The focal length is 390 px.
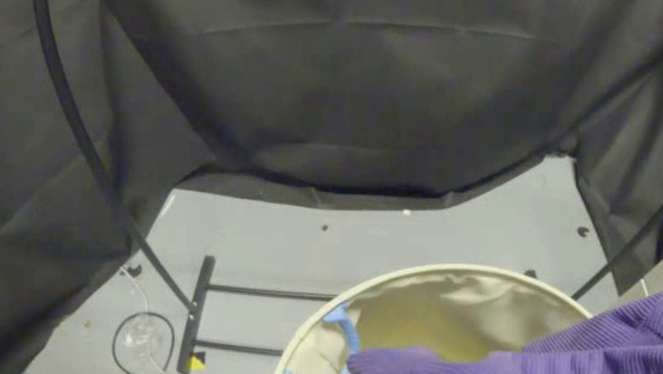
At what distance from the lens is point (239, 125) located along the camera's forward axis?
999 mm

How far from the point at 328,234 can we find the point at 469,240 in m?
0.382

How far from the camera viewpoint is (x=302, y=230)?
0.950m

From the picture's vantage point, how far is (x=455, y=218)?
1.029m

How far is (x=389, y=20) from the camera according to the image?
818mm

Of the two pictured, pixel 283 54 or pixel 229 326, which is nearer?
pixel 229 326

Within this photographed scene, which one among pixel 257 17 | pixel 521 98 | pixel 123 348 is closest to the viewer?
pixel 123 348

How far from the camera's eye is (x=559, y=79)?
3.031ft

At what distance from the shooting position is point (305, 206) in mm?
1013

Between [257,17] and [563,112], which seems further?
[563,112]

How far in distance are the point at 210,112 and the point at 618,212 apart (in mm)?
1328

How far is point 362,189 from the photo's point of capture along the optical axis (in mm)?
1067

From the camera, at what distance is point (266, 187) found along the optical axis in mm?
1055

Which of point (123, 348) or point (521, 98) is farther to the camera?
point (521, 98)

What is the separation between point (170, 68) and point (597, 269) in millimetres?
1359

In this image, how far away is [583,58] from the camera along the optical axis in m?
0.879

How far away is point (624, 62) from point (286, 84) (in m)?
1.032

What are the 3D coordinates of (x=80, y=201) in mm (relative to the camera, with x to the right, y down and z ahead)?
(-566, 29, 718)

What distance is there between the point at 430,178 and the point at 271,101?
0.507 m

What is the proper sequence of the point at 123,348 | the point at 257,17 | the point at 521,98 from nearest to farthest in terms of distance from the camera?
the point at 123,348, the point at 257,17, the point at 521,98

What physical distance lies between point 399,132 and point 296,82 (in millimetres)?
309

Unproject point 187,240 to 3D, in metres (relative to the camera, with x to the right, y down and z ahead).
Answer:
(-0.363, 0.144, 0.895)

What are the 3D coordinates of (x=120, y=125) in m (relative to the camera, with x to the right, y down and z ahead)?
(-0.541, -0.178, 0.850)
